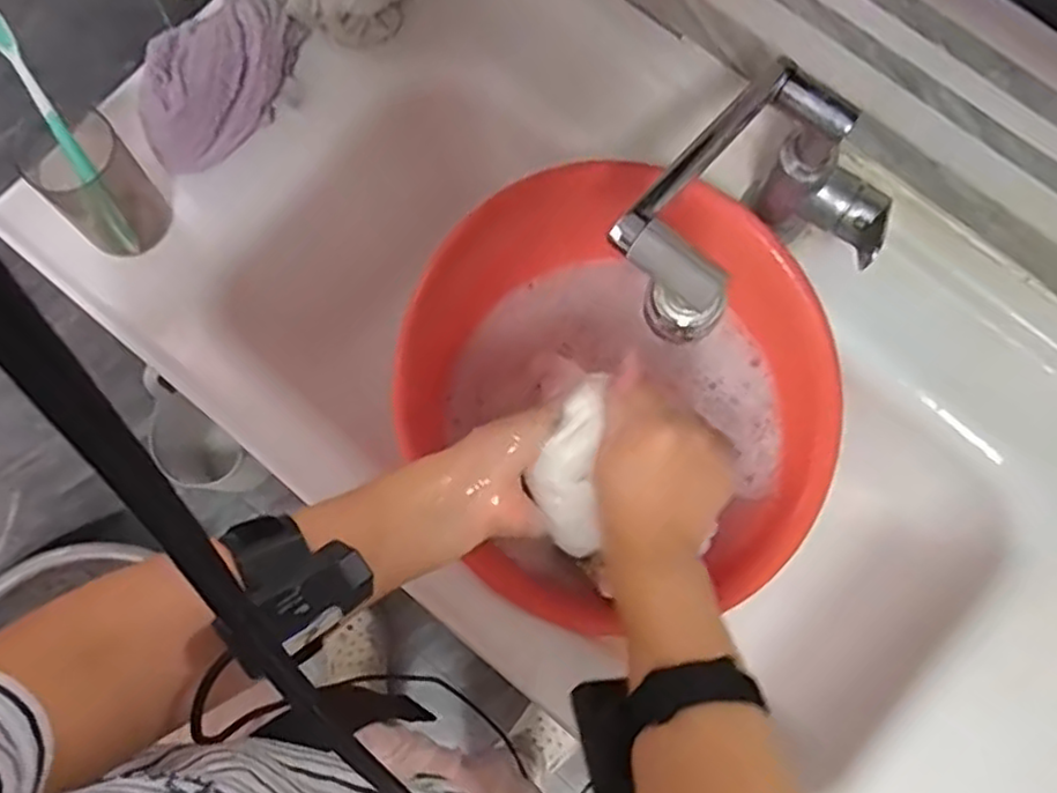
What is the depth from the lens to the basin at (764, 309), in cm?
61.1
